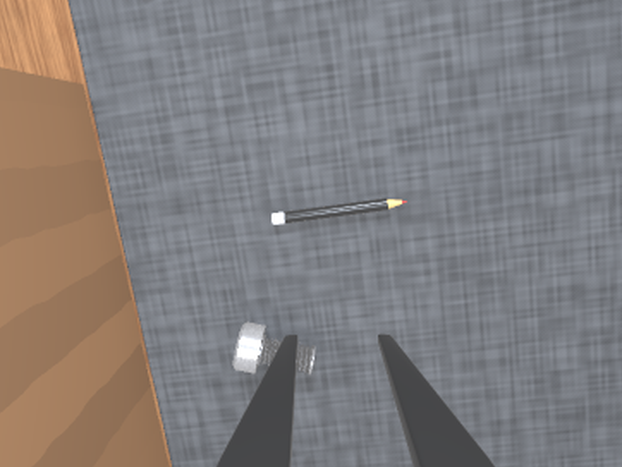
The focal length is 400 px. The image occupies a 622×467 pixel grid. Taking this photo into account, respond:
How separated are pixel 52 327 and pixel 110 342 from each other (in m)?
0.18

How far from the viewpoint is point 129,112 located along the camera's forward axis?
259 mm

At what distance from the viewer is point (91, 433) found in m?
0.79

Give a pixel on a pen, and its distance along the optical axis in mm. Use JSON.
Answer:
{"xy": [334, 210], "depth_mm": 262}

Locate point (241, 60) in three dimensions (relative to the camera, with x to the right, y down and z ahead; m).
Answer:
(-0.044, -0.110, 0.249)

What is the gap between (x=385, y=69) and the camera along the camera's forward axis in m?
0.25

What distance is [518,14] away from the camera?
0.775 feet

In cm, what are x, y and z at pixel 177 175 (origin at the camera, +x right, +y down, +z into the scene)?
(-9.0, -4.0, 26.8)

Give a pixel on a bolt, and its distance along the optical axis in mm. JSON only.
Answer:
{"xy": [263, 351], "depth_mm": 271}

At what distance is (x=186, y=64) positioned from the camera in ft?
0.82

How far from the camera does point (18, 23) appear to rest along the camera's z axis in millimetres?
824

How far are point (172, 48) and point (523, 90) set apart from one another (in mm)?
222

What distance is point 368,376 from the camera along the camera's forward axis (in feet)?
0.98

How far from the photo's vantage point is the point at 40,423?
0.66m

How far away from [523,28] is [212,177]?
0.708ft
